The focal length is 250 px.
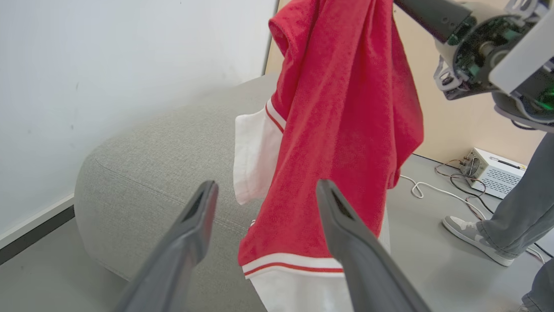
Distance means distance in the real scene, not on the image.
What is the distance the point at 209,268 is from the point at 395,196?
1038mm

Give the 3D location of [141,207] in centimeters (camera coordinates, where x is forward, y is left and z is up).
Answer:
(35.9, 20.8, -8.0)

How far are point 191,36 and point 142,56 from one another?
0.23 metres

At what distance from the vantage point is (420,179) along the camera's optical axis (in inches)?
52.91

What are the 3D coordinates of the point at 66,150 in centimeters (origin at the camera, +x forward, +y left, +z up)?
(56.8, 52.8, 1.5)

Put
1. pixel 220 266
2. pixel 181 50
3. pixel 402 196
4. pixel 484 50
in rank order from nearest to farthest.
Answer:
1. pixel 484 50
2. pixel 220 266
3. pixel 181 50
4. pixel 402 196

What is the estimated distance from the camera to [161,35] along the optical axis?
74.5 cm

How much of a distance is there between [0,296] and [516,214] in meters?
1.39

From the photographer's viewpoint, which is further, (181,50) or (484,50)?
(181,50)

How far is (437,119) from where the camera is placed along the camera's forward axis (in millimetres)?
1470

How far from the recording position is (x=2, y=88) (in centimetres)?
40.6

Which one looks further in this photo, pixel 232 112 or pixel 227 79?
pixel 227 79

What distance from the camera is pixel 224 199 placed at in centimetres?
36.1

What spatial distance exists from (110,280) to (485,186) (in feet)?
5.65

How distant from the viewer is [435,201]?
118.6 cm

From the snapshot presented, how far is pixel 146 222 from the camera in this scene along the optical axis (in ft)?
1.17

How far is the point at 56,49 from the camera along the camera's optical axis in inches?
18.81
